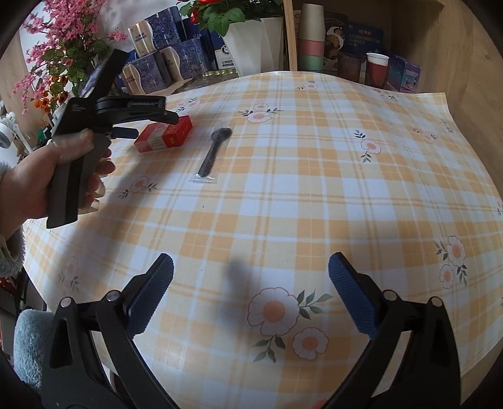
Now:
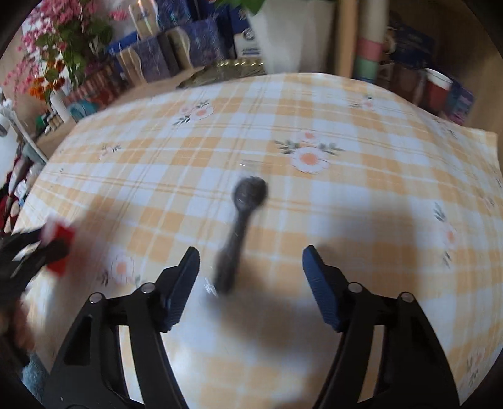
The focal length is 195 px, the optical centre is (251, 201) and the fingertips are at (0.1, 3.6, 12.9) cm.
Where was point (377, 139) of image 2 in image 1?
[311, 103]
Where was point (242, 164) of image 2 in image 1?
[217, 123]
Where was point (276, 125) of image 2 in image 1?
[241, 104]
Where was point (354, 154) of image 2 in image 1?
[290, 111]
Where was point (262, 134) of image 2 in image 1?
[231, 109]
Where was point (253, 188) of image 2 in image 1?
[223, 130]
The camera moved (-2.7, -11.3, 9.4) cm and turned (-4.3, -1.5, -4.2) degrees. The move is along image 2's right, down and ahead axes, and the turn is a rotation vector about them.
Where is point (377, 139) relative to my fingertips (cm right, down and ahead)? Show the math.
Same point in image 1: (311, 103)
Lens distortion: too large to triangulate
Depth ≈ 19.4 cm
Right of the camera ≈ 15.5 cm
Down from the camera ≈ -7.7 cm
From the fingertips = (right, down, depth) − fingertips = (15.5, -7.7, 19.4) − (0.1, 3.6, 12.9) = (15.4, -11.3, 6.5) cm
If I closed now, would that point be between the fingertips? no
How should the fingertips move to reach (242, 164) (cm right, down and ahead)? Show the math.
Same point in image 1: (217, 123)
Lens distortion: too large to triangulate
Depth ≈ 18.9 cm
Right of the camera = (x − centre x) × depth ÷ focal length = (242 − 251) × 18.9 ÷ 195 = -0.9 cm
Down from the camera = (y − centre y) × depth ÷ focal length = (164 − 201) × 18.9 ÷ 195 = -3.6 cm
From the fingertips = (right, down, depth) − fingertips = (-0.9, -3.6, 18.9) − (0.1, 3.6, 12.9) = (-1.0, -7.2, 6.0) cm
If I closed now, would that point be between the fingertips? no
